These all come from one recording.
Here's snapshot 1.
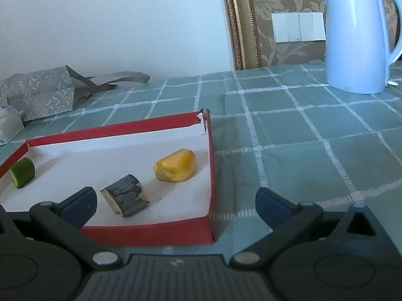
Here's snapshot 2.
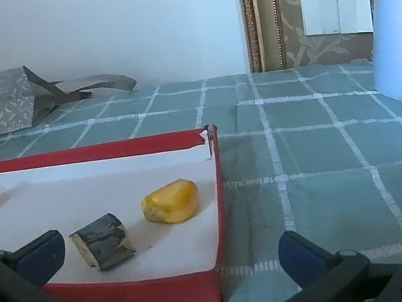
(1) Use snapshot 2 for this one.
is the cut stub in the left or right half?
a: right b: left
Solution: b
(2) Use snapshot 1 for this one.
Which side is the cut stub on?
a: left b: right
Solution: a
